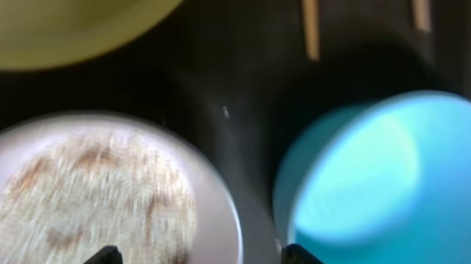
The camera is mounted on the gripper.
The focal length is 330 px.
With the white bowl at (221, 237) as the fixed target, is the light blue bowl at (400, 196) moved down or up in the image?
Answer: down
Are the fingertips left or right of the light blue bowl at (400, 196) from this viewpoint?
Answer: left
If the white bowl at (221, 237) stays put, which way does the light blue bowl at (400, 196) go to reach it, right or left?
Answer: left
